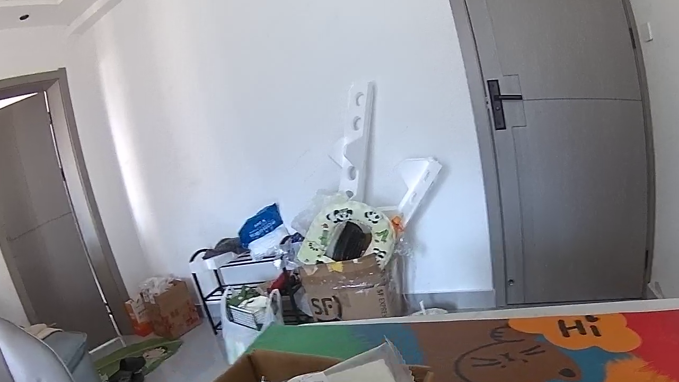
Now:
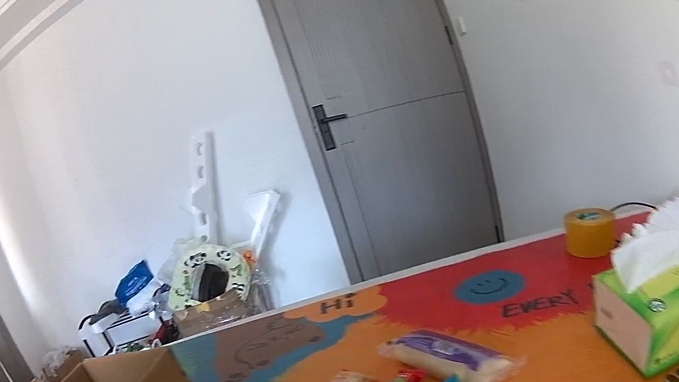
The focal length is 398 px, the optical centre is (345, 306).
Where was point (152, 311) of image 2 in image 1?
[278, 259]
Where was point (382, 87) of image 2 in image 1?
[561, 76]
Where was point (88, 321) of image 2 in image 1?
[202, 255]
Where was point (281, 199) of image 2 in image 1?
[441, 170]
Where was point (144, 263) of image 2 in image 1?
[275, 206]
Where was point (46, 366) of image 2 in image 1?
[145, 291]
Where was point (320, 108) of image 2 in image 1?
[495, 83]
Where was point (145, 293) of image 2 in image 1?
[271, 237]
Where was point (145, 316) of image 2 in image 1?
[268, 262]
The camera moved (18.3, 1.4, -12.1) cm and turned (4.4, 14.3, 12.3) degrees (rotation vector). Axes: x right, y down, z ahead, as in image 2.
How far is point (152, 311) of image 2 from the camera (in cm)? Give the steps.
In image 1: (278, 259)
Lens distortion: too large to triangulate
Depth ≈ 176.6 cm
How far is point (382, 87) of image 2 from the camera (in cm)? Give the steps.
In image 1: (561, 76)
Lens distortion: too large to triangulate
Depth ≈ 171.1 cm
